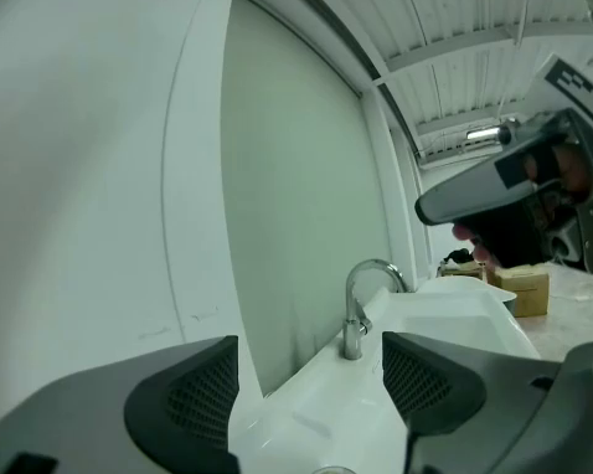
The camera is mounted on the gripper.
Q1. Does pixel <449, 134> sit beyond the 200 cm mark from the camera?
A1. Yes

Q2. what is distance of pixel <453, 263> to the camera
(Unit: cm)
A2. Roughly 193.0 cm

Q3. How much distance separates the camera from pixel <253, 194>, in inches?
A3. Roughly 20.5 in

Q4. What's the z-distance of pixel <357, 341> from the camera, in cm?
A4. Roughly 42.2 cm

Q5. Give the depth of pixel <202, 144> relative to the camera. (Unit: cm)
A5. Roughly 28.2 cm

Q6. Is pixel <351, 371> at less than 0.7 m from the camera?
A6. Yes

